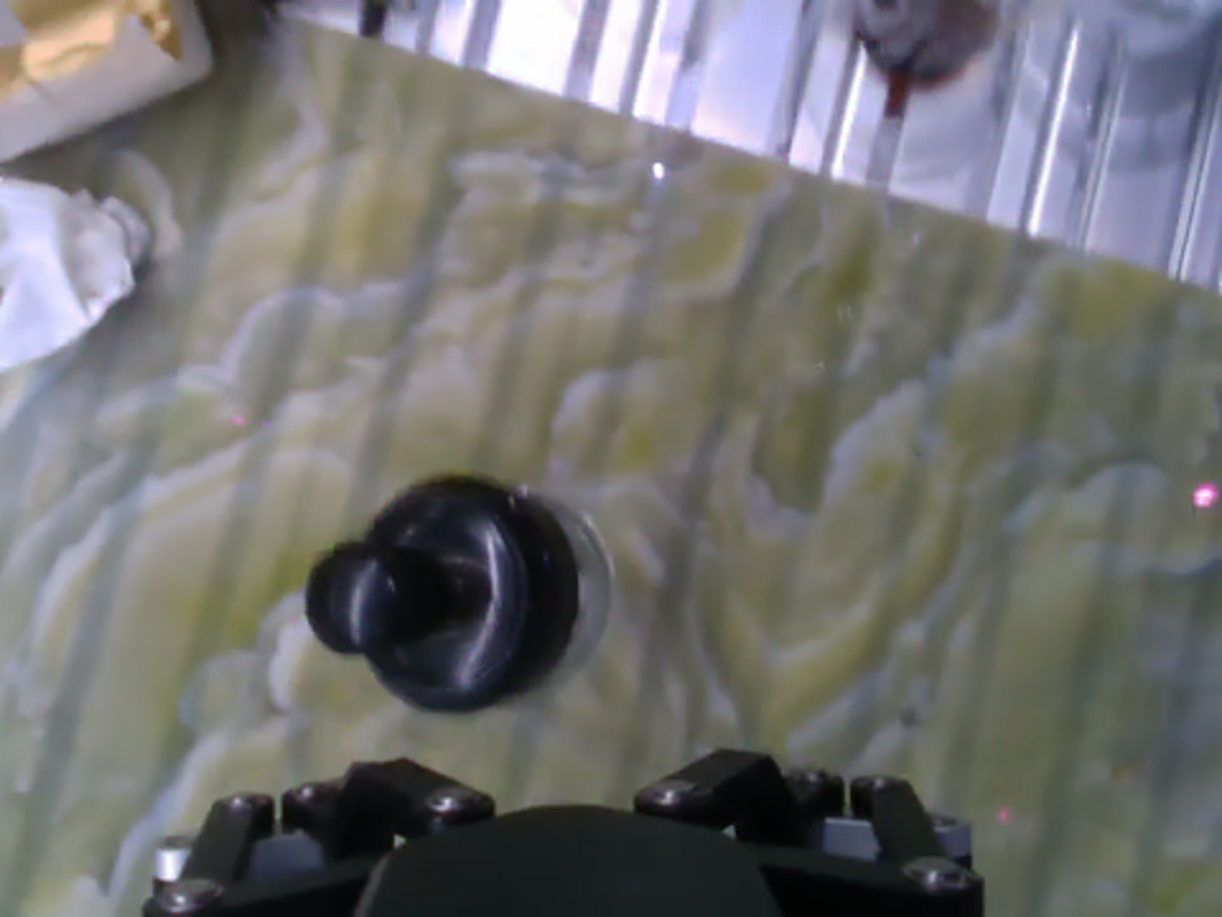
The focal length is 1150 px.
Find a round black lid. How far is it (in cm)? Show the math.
Pixel: (439, 597)
Endpoints: (372, 665), (556, 519)
Size in the image = √((556 - 372)² + (665 - 519)²) = 235 px
Actual size ≈ 6.2 cm
Depth = focal length · actual size / size in the image = 1150 · 6.2 / 235 = 30.3 cm
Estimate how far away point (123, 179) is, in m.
0.419
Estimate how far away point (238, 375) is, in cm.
41.9
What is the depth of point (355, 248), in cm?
42.5
